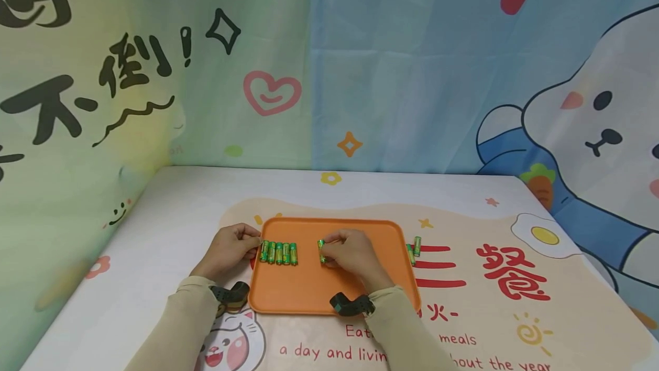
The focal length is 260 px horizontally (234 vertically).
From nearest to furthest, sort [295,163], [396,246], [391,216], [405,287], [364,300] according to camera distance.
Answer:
[364,300], [405,287], [396,246], [391,216], [295,163]

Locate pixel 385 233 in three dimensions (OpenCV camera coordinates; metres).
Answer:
(0.120, 0.113, 0.558)

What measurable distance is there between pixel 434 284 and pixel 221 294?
1.246ft

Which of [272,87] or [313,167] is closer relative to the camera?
[272,87]

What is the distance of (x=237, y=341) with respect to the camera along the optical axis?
1.317 feet

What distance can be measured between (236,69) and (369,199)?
43.9 cm

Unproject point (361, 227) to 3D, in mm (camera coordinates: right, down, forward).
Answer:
(69, 103, 568)

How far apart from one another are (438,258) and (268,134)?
49.3cm

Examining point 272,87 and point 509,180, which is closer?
point 272,87

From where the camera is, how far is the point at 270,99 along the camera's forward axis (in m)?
0.561

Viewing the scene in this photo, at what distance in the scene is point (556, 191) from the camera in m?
0.655

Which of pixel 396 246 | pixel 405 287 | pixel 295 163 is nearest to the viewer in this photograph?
pixel 405 287

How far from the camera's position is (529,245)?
582 mm

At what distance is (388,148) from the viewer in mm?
671

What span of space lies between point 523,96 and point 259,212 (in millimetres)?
666

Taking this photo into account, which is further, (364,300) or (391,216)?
(391,216)

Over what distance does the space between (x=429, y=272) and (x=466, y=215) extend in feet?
0.688

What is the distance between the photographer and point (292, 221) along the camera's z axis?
57.2 cm

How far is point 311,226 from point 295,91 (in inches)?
12.86

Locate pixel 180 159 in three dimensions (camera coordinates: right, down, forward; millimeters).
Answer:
(-402, -79, 683)

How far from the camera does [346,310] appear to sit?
15.72 inches

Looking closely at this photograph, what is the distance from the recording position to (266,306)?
44.0cm

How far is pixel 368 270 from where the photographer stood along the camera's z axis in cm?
40.1
